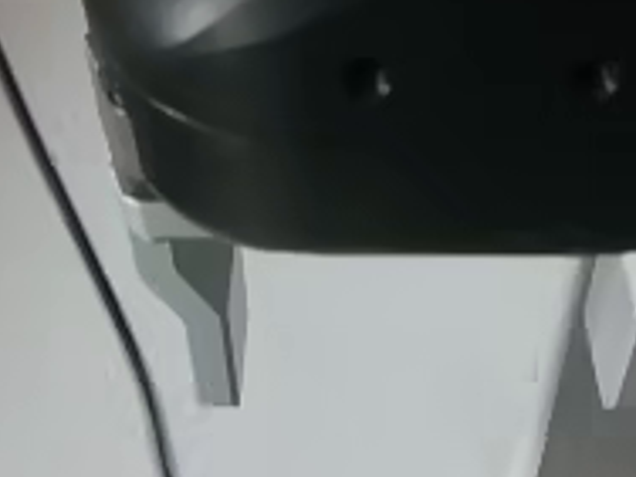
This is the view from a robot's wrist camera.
Prompt: Would you say the spot at pixel column 515, row 438 is behind the spot at pixel column 258, row 279, depth-wise, from the camera's view? Format: JSON
Response: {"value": false}

Prompt: Distance of the spot at pixel column 130, row 407 from the lens in m? Format: JSON
Response: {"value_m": 0.397}

Prompt: Report the depth value at the spot at pixel column 18, row 228. Use m. Format: JSON
Response: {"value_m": 0.472}

Prompt: Which one is less deep in the scene, the spot at pixel column 438, row 434 or the spot at pixel column 28, row 59? Format: JSON
Response: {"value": "spot at pixel column 438, row 434"}

Prompt: What's the distance from my viewpoint to the spot at pixel column 55, row 42 in m? Format: JSON
Response: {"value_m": 0.560}

